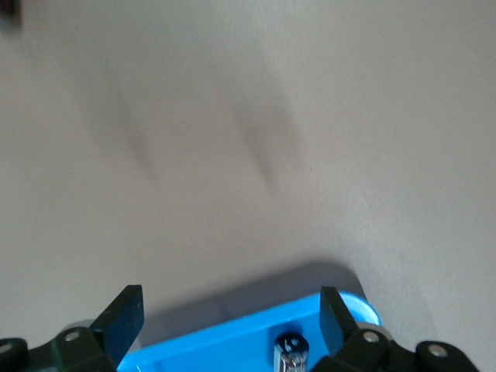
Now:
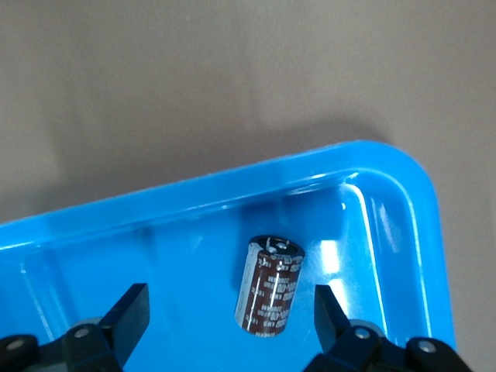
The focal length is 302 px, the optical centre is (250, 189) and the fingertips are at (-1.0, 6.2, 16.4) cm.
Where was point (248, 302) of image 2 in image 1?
out of view
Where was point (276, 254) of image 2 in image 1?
[291, 353]
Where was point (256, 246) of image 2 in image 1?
[279, 347]
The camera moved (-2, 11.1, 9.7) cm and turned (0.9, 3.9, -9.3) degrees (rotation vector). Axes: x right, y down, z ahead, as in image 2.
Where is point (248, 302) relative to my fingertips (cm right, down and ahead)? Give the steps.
Same point in image 1: out of view, so can't triangulate
Depth ≈ 15.5 cm
Right of the camera = (x - centre x) · depth / focal length = (248 - 250) · 15.5 / 302 = -0.1 cm
Down from the camera = (y - centre y) · depth / focal length = (302 - 189) · 15.5 / 302 = 5.8 cm
From the fingertips = (right, down, depth) - fingertips = (-0.1, 5.8, 15.5) - (-1.0, 6.2, 16.4) = (0.9, -0.4, -0.9) cm
Between the fingers? yes
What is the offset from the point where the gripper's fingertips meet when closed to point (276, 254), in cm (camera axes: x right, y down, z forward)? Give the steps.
Same point in image 1: (291, 353)
Lens distortion: small
Corrected for the turn = (291, 353) rotated by (-0.9, -3.9, 9.3) degrees = (243, 361)
Parallax in y = 361 - 254 = 107 px
Pixels from centre = 361 - 189 = 172 px
Depth = (focal length · move down - pixels from centre · move ahead) / parallax = (302 · 11.1 - 172 · 9.7) / 107 = (3352.2 - 1668.4) / 107 = 1683.8 / 107 = 15.7 cm
Right of the camera = (x - centre x) · depth / focal length = (276 - 250) · 15.7 / 302 = 1.4 cm
Down from the camera = (y - centre y) · depth / focal length = (254 - 189) · 15.7 / 302 = 3.4 cm
From the fingertips = (right, down, depth) - fingertips = (1.4, 3.4, 15.7) - (-1.0, 6.2, 16.4) = (2.4, -2.8, -0.7) cm
Between the fingers? no
